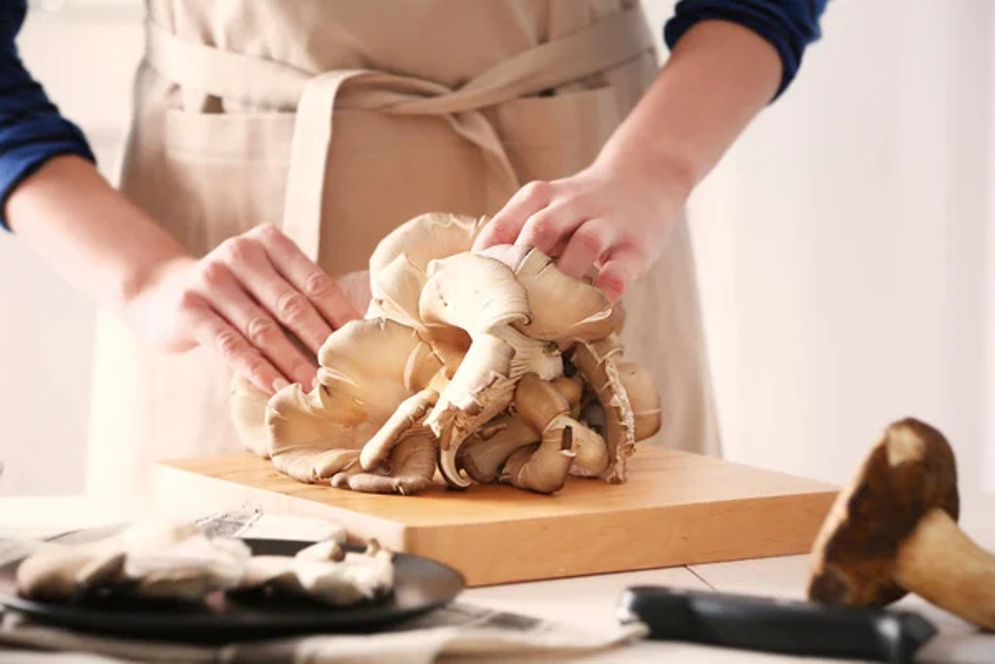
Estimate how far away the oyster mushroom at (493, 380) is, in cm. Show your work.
Endpoints: (455, 255), (466, 486)
True size ≈ 12.7 cm
Apparent size = sqrt((466 - 455)^2 + (486 - 255)^2) = 231 px
Focal length ≈ 2640 px
Depth = focal length * true size / apparent size = 2640 * 12.7 / 231 = 145.1 cm
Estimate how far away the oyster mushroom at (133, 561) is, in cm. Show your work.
Endpoints: (21, 562), (248, 562)
True size ≈ 10.4 cm
Apparent size = 248 - 21 = 227 px
Depth = focal length * true size / apparent size = 2640 * 10.4 / 227 = 121.0 cm
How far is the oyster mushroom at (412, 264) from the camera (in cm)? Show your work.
Endpoints: (365, 317), (484, 219)
True size ≈ 9.0 cm
Apparent size = sqrt((484 - 365)^2 + (317 - 219)^2) = 154 px
Depth = focal length * true size / apparent size = 2640 * 9.0 / 154 = 154.3 cm
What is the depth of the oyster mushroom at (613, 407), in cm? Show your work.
Endpoints: (586, 341), (624, 480)
True size ≈ 8.2 cm
Apparent size = sqrt((624 - 586)^2 + (480 - 341)^2) = 144 px
Depth = focal length * true size / apparent size = 2640 * 8.2 / 144 = 150.3 cm
